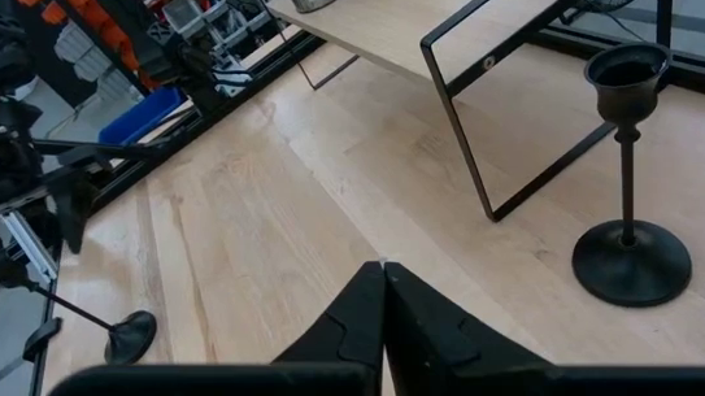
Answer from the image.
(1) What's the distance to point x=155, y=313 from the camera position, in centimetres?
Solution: The camera is 49.4cm from point x=155, y=313.
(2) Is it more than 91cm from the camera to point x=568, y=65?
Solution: No
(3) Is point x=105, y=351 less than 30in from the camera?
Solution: Yes
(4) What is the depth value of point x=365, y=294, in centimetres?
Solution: About 8.3cm from the camera.
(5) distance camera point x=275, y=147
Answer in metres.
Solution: Roughly 0.621m from the viewpoint.
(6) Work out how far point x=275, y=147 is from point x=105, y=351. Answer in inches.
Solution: My estimate is 13.5in.
